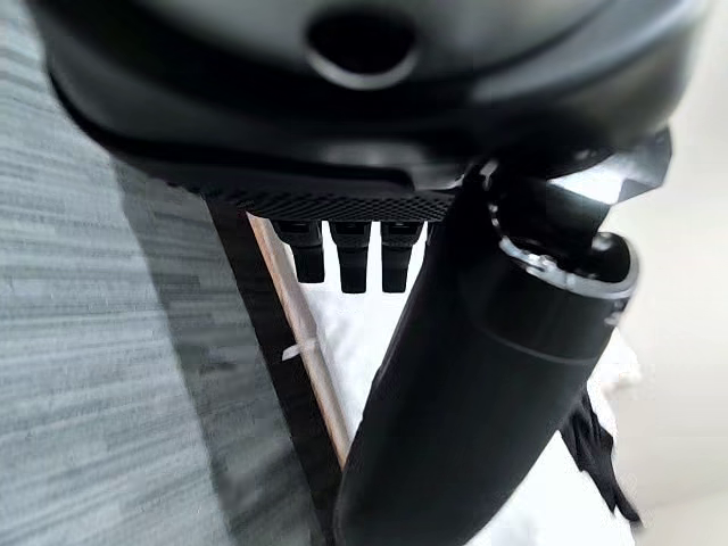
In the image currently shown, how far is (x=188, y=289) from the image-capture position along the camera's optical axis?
2.817ft

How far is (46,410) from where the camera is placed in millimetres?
560

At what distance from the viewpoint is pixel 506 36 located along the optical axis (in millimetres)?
43

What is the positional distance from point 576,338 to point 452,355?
22mm

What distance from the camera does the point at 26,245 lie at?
640 mm

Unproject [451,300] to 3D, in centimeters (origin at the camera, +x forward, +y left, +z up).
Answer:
(6.6, -1.4, -0.3)

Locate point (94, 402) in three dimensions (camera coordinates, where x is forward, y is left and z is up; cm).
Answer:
(61.8, 51.1, -20.7)

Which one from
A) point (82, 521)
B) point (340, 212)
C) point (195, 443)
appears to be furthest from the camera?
point (195, 443)

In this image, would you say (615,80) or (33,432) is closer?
(615,80)

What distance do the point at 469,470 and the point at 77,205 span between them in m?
0.973

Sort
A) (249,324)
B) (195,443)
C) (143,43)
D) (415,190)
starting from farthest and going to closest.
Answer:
(249,324) → (195,443) → (415,190) → (143,43)

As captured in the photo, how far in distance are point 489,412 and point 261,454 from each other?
88.6cm

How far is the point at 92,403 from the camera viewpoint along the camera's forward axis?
0.614 meters

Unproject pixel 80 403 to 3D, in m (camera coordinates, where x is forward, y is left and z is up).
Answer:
(0.601, 0.523, -0.204)

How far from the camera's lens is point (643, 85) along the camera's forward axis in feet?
0.156

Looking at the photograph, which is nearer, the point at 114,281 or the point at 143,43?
the point at 143,43

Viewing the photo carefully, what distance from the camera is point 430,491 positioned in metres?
0.076

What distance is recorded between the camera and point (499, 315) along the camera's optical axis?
61 mm

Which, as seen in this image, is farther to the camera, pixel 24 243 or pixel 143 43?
pixel 24 243

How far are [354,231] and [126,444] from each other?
0.735 metres

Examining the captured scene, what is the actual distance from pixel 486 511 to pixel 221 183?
0.088 meters

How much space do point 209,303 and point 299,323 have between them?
1.127 feet

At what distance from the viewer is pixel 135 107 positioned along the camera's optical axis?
49 millimetres
